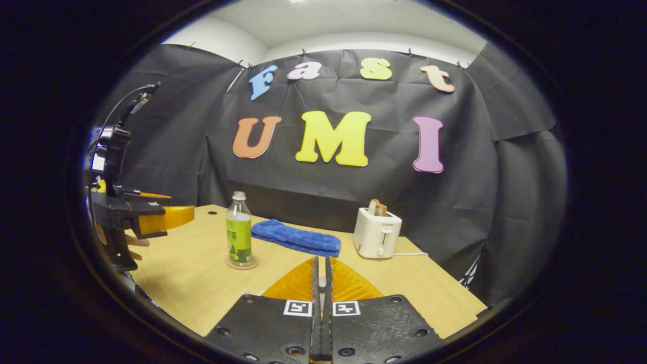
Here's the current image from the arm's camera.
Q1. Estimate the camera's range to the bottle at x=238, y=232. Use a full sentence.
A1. The bottle at x=238, y=232 is at a depth of 12.7 inches.

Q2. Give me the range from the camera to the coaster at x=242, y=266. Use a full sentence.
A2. The coaster at x=242, y=266 lies at roughly 13.0 inches from the camera.

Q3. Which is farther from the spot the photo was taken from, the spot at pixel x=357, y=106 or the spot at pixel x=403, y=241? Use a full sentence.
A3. Comparing the spot at pixel x=357, y=106 with the spot at pixel x=403, y=241, the object at greater depth is the spot at pixel x=357, y=106.

